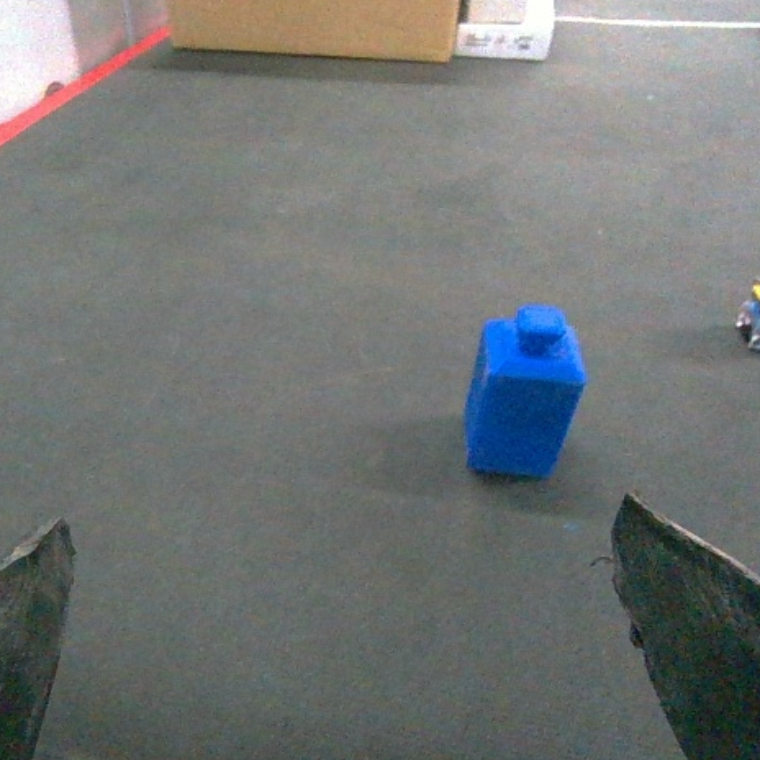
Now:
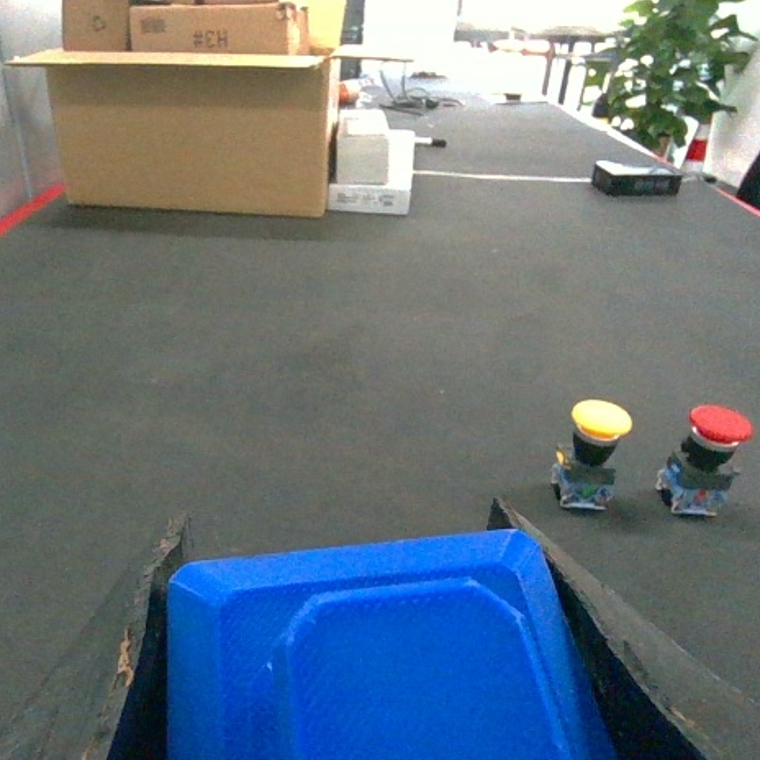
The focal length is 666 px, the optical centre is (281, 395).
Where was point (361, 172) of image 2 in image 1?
[495, 9]
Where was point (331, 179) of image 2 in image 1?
[461, 18]
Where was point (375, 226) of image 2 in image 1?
[510, 71]
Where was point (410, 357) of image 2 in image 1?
[560, 199]
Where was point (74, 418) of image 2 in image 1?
[203, 243]
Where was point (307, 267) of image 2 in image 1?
[436, 110]
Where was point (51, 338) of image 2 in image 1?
[170, 170]
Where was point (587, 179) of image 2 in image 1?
out of view
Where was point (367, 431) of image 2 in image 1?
[519, 266]
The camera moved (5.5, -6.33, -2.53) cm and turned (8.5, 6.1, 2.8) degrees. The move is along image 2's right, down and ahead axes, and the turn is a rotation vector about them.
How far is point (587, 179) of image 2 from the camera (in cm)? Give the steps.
Same point in image 1: out of view, so can't triangulate
Estimated depth ≈ 139.2 cm
